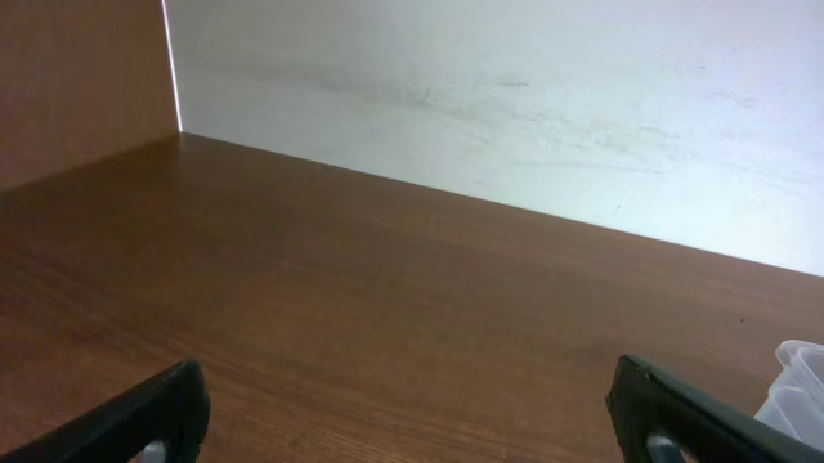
Prompt: What's the distance from my viewpoint to the container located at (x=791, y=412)? Round it.
Response: roughly 24cm

Prompt: Determine the lateral and vertical displacement of the end effector required to align it with the container in the gripper's own frame. Round it.
Response: right by 22cm, down by 13cm

